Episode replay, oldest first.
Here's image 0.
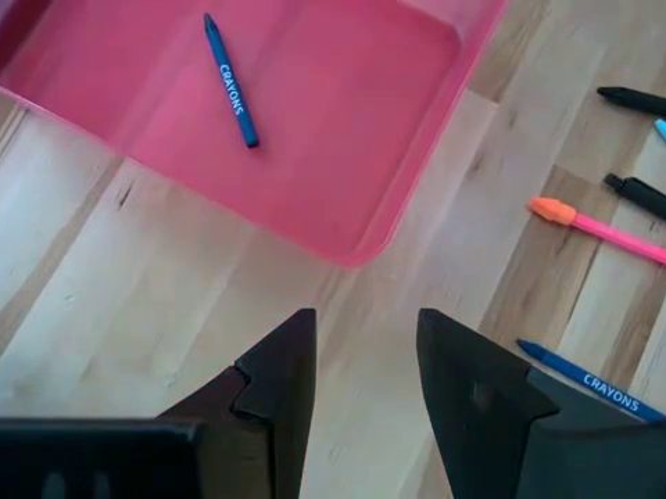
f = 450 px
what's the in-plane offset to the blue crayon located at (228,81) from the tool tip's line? The move is 72 mm to the left and 61 mm up.
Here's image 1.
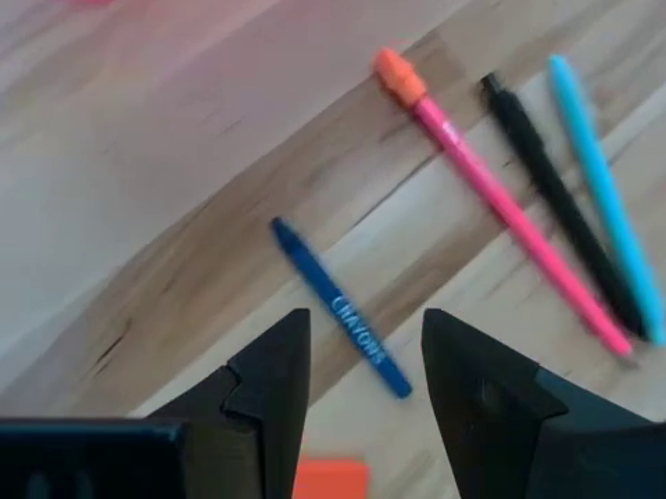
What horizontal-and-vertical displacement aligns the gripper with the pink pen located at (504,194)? The move is 64 mm to the right and 13 mm up.
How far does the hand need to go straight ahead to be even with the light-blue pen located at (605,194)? Roughly 109 mm ahead of the tips.
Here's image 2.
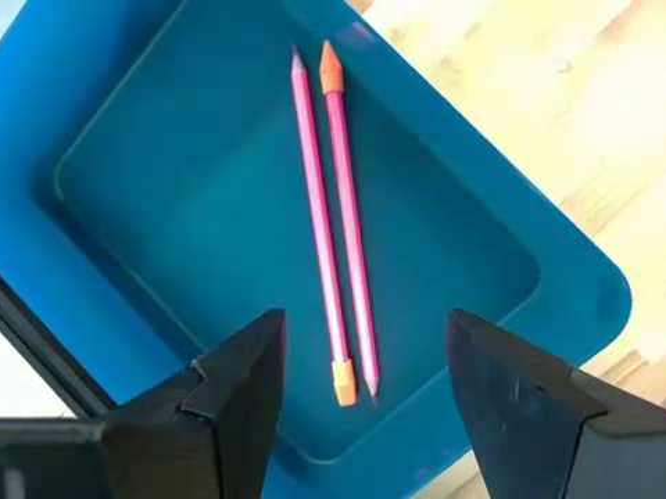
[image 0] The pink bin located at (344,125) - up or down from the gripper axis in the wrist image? The gripper should go up.
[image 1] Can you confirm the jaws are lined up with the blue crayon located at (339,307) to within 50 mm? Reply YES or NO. YES.
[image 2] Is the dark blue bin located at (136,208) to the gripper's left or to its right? From what I can see, left.
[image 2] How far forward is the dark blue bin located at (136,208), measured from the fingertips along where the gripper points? Close to 155 mm.
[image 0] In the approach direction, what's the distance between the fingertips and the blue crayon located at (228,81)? It's 183 mm.
